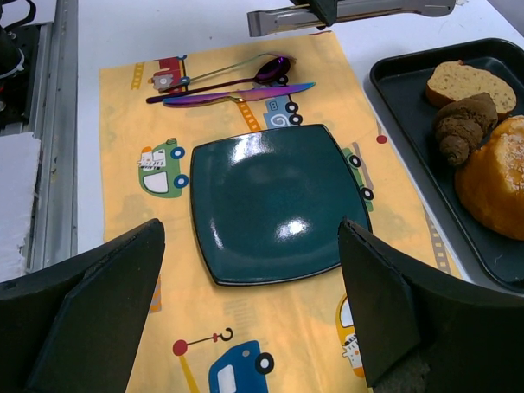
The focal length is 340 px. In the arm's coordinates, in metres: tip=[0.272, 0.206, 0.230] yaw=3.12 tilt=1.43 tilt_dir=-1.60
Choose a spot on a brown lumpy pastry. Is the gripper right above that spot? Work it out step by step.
Brown lumpy pastry: pixel (466, 120)
Where the gripper would land: (253, 319)
Error right in the image ≈ 0.240 m
Error up in the image ≈ 0.205 m
Image right, in the arm's axes = (cos(yaw), sin(yaw)) = (cos(3.12), sin(3.12)) = (-1.000, 0.022)
Image up, in the arm's axes = (-sin(yaw), cos(yaw)) = (-0.022, -1.000)
Move = error right × image right + error up × image up = 0.240 × (-1.000, 0.022) + 0.205 × (-0.022, -1.000) = (-0.245, -0.200) m
Goal = tip + move = (0.272, 0.206) + (-0.245, -0.200) = (0.027, 0.006) m
Distance to move = √((-0.245)² + (-0.200)²) = 0.316 m
Lined up (within 0.02 m)? 0.316 ≥ 0.02, so no
